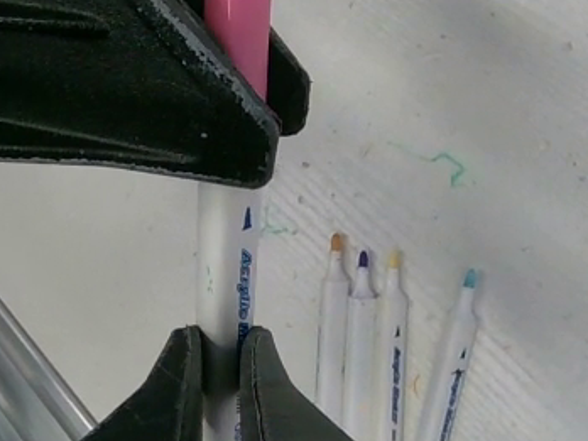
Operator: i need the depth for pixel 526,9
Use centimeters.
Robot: about 27.3 centimeters
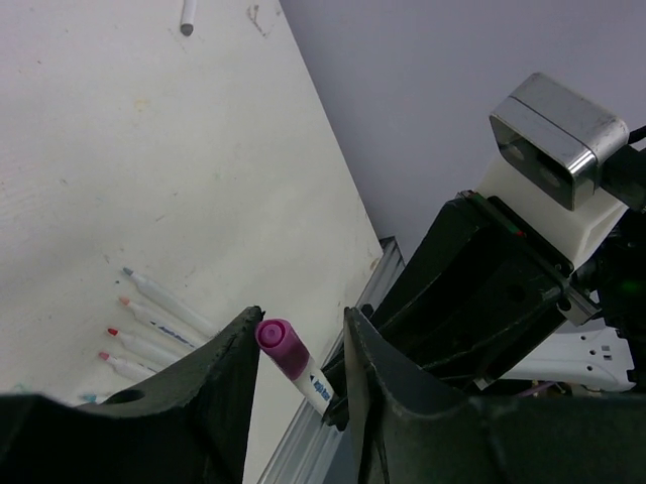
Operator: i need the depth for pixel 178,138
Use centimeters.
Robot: about 39.4 centimeters
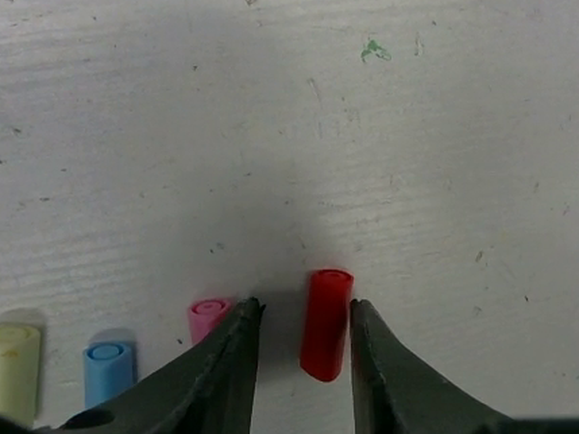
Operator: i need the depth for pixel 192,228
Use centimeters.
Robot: about 14.4 centimeters
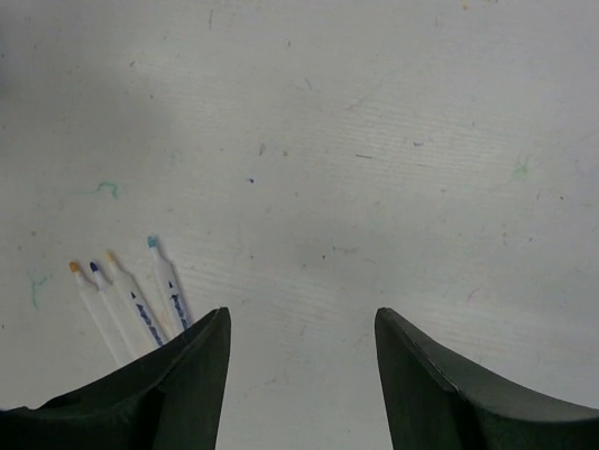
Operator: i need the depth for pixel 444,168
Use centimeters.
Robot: about 26.4 centimeters
